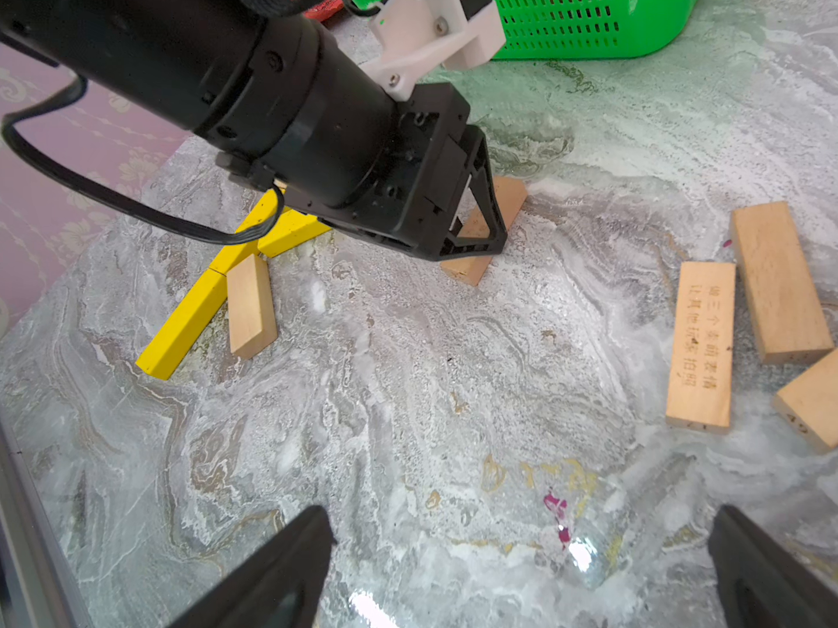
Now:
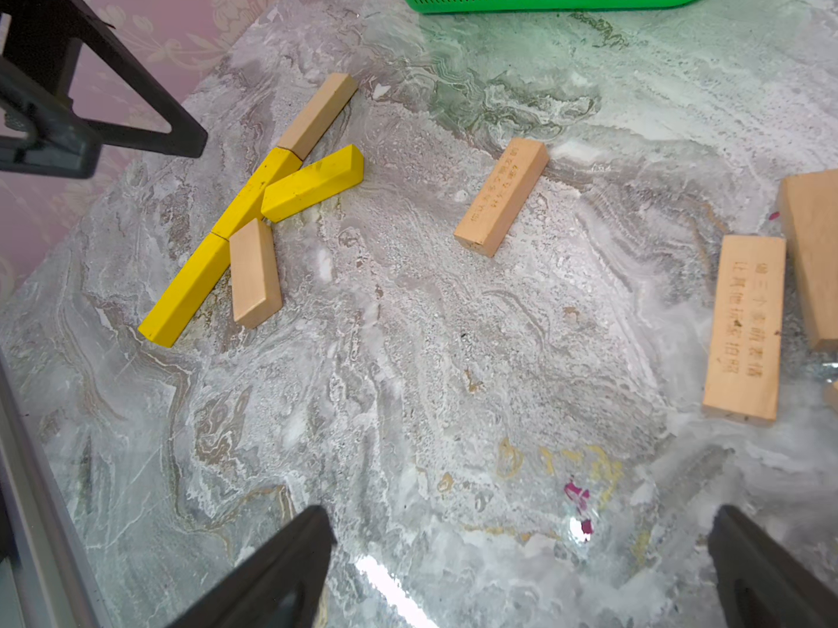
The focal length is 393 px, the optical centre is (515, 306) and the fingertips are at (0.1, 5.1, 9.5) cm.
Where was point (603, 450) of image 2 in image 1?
[578, 462]
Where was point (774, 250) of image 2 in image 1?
[725, 274]
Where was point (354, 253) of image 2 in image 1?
[347, 285]
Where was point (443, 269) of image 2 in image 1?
[430, 298]
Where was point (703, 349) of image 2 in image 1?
[666, 365]
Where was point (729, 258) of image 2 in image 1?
[686, 282]
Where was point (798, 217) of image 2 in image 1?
[745, 245]
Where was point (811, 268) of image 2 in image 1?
[757, 289]
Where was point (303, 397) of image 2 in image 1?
[297, 423]
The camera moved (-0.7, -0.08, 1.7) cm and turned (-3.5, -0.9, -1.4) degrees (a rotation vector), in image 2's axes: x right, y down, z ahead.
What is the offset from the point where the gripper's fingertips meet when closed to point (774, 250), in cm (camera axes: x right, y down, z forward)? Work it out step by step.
In image 1: (725, 274)
Lens distortion: small
Corrected for the turn = (725, 274) rotated by (3.5, 0.9, 1.4) degrees = (735, 255)
Disparity in x = 735 - 774 = -39 px
Pixels from centre = 735 - 515 = 220 px
Depth = (focal length * move right - pixels from centre * move ahead) / disparity = (393 * (-0.7) - 220 * 1.7) / (-39) = (-275.1 - 374) / (-39) = -649.1 / (-39) = 16.6 cm
Right of the camera ~ 10.9 cm
Down from the camera ~ -2.2 cm
Offset = (right, down, depth) - fingertips = (10.9, -2.2, 16.6) - (0.1, 5.1, 9.5) = (10.8, -7.3, 7.1) cm
Is that point where the fingertips would close? no
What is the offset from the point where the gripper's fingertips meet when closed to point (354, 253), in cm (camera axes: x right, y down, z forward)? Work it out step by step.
In image 1: (347, 285)
Lens distortion: small
Corrected for the turn = (347, 285) rotated by (3.5, 0.9, 1.4) degrees = (354, 257)
Disparity in y = 257 - 253 = 4 px, too small to triangulate
Depth ~ 28.6 cm
Right of the camera ~ -11.7 cm
Down from the camera ~ -3.6 cm
Offset = (right, down, depth) - fingertips = (-11.7, -3.6, 28.6) - (0.1, 5.1, 9.5) = (-11.8, -8.7, 19.1) cm
Is that point where the fingertips would close? no
